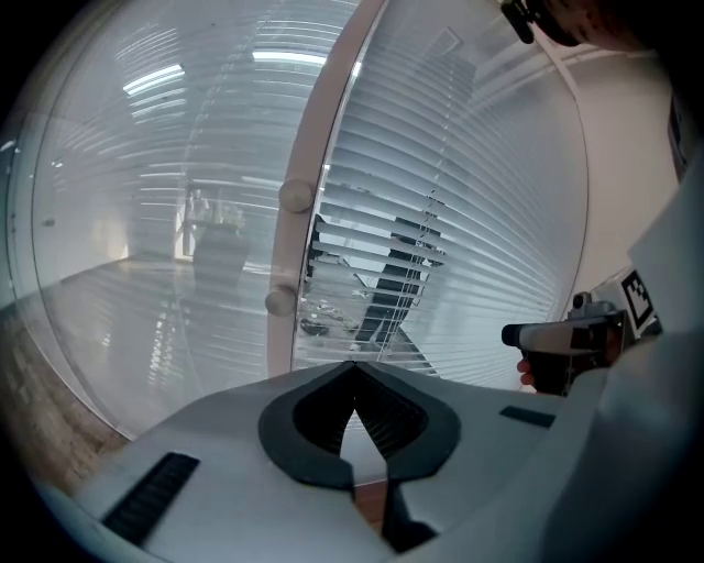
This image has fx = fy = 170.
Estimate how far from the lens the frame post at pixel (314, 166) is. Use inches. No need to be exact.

6 inches

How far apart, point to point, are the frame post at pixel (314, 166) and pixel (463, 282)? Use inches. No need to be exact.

11 inches

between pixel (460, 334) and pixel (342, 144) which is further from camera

pixel (460, 334)

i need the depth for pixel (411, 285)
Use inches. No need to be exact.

10 inches

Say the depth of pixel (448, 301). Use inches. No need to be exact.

11 inches

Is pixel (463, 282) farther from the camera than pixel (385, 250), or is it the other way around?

pixel (463, 282)

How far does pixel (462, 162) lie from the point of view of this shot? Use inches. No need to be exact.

8 inches

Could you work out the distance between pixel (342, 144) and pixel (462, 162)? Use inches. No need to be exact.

7 inches

